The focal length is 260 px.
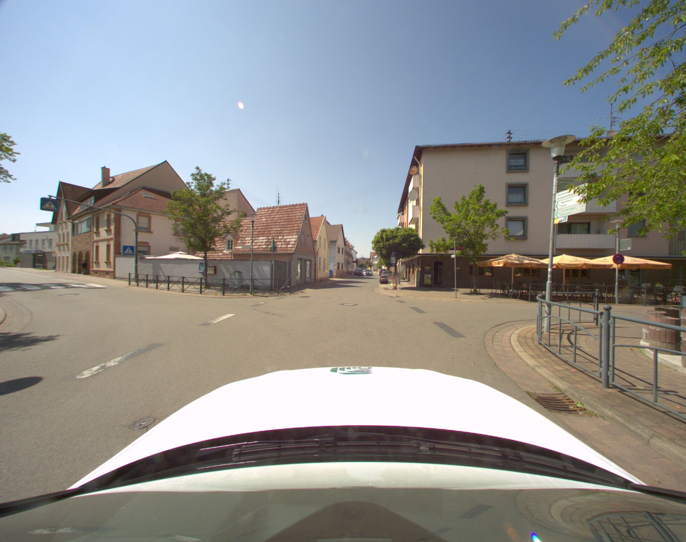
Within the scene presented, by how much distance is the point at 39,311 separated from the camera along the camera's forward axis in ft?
29.6

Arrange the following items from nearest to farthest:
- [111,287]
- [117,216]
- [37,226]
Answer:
[111,287], [117,216], [37,226]

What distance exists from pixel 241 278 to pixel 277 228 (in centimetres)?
731

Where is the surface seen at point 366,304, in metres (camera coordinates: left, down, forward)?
(-0.77, 1.45, 10.74)

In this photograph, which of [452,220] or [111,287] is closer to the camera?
[452,220]

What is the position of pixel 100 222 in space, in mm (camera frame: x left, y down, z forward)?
(26461, -4955, 27475)

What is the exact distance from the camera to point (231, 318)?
7.69 m

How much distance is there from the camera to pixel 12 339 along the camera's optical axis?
578 centimetres

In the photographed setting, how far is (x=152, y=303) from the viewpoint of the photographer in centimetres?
1100

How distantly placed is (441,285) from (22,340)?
22836mm

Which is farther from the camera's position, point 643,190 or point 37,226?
point 37,226

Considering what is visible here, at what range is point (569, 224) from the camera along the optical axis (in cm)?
2193

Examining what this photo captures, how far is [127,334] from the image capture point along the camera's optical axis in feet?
19.9

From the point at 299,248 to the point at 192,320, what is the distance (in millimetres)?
15348

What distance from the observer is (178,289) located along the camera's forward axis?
16625mm

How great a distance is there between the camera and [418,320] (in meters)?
7.57

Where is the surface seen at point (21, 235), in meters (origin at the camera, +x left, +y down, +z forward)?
(72.57, -7.49, 57.12)

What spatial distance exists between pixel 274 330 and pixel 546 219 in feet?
80.2

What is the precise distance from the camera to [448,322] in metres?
7.35

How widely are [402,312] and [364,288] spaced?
12850 millimetres

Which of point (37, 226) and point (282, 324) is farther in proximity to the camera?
point (37, 226)

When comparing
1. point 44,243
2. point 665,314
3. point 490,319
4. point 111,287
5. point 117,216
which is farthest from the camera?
point 44,243

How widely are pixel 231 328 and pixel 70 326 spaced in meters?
4.47
